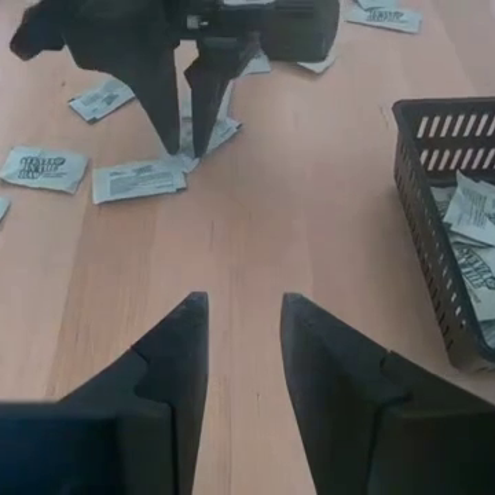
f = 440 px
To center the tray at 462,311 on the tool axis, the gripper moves 101 millimeters right and 35 millimeters down.
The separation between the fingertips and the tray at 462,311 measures 128 millimeters.
